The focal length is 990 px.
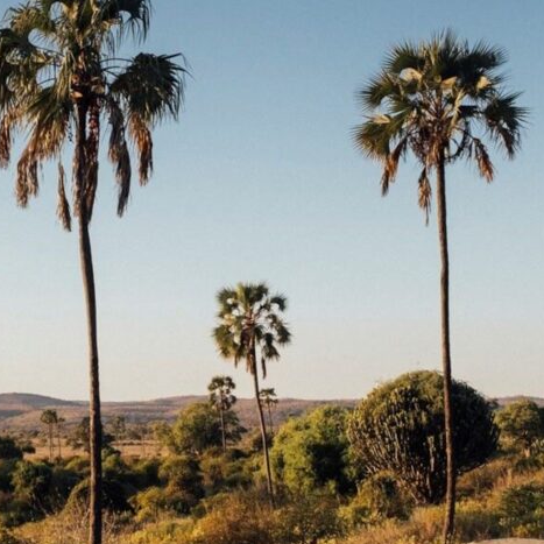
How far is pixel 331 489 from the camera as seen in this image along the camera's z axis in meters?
41.8

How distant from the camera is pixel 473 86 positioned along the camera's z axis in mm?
25998

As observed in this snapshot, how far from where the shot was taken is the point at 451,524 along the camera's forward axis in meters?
25.2

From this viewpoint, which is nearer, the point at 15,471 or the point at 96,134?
the point at 96,134

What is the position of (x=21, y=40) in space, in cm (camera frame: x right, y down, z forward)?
(-534, -493, 2129)

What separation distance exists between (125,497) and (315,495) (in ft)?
48.1

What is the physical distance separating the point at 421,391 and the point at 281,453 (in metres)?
12.6

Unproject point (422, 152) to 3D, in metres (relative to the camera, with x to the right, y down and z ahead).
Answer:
(3.99, -3.17, 26.42)

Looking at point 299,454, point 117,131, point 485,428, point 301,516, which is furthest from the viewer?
point 299,454

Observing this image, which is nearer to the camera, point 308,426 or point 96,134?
point 96,134

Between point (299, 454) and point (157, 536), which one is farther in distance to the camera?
point (299, 454)

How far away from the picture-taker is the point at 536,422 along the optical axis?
5758cm

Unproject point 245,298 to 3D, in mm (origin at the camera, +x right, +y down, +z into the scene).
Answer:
(-1414, 1430, 51922)

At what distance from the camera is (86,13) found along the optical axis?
21277 mm

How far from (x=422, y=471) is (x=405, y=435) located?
150 cm

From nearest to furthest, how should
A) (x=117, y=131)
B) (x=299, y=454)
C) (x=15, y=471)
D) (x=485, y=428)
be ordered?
(x=117, y=131) < (x=485, y=428) < (x=299, y=454) < (x=15, y=471)

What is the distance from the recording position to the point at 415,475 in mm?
36612

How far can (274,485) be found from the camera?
45562mm

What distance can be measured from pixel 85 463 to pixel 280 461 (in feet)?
86.1

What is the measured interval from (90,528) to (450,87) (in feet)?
46.7

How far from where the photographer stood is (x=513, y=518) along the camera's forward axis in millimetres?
28271

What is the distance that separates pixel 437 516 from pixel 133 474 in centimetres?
3542

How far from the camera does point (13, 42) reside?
21197 millimetres
